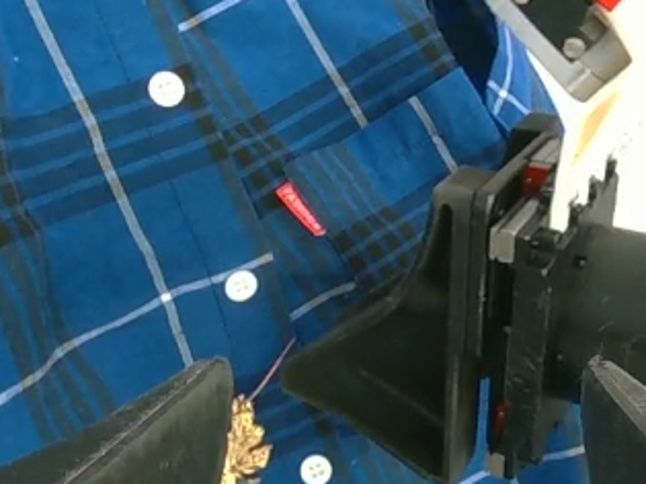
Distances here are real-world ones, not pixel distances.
As the crow flies, the spot at <581, 76> to the spot at <606, 107> is 1.4 centimetres.
From the lens, the spot at <606, 107> is about 20.2 centimetres away.
Straight-line distance, the spot at <238, 304> to the spot at <417, 279>: 10.6 centimetres.
From the viewpoint of this photo, the spot at <423, 331> is 24.5 centimetres away.
Along the viewing axis, the spot at <238, 304> lies beyond the spot at <417, 279> by 8.7 centimetres.
The camera depth at the spot at <581, 76> is 19.4 centimetres.
From the viewpoint of this photo, the spot at <569, 224> is 21.8 centimetres away.
